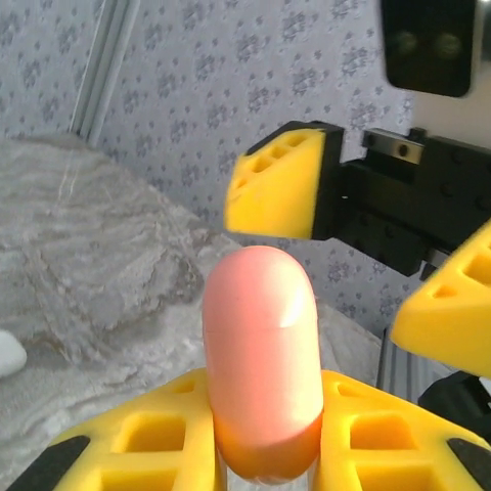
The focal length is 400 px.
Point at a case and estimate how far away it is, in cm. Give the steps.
Position in the image: (263, 347)
Edges: (206, 368), (319, 360)
Size in the image = sqrt((319 - 206)^2 + (368 - 360)^2) = 113 px
Real size: about 2.0 cm
Distance from the camera = focal length * real size / size in the image = 400 * 2.0 / 113 = 7.1 cm
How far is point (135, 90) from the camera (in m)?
0.784
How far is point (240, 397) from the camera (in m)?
0.065
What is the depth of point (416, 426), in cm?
6.7
